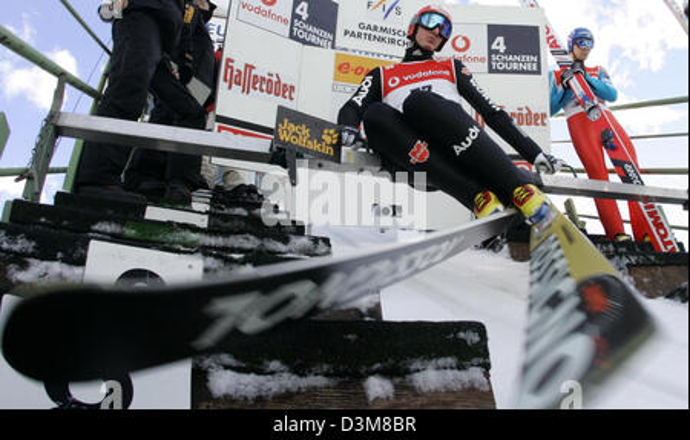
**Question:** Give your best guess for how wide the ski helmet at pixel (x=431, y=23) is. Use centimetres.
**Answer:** 23

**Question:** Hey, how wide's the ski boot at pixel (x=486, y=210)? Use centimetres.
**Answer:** 11

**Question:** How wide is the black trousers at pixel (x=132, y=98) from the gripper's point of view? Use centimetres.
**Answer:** 45

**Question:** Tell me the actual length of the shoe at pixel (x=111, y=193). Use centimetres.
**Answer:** 29

